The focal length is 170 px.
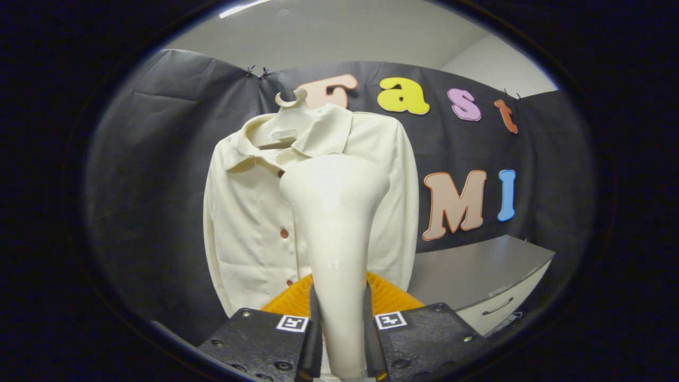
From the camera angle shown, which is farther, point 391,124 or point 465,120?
point 465,120

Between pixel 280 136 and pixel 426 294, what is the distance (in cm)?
45.5

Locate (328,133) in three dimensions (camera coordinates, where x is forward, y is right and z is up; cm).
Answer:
(25.6, -2.6, 11.1)

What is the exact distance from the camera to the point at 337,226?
107mm

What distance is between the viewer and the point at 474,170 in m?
0.593

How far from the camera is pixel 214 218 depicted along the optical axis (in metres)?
0.262

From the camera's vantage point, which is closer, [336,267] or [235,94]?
[336,267]

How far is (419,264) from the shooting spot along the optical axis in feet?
1.356

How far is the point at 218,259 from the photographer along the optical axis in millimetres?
255

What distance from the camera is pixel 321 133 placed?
0.253m

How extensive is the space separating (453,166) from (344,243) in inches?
27.66

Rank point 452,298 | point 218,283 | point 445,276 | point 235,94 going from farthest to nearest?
point 235,94, point 445,276, point 218,283, point 452,298

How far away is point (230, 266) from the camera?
0.821 ft

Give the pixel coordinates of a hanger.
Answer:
[289,114]

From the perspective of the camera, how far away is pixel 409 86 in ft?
1.939

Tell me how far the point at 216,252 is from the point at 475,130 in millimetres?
1074

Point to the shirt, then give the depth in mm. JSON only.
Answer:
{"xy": [249, 223], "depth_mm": 256}

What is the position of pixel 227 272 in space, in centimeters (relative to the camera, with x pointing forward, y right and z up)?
(25.0, -23.6, -18.0)

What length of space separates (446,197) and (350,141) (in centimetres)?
56.0

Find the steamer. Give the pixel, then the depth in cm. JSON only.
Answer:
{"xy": [337, 233], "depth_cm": 10.6}
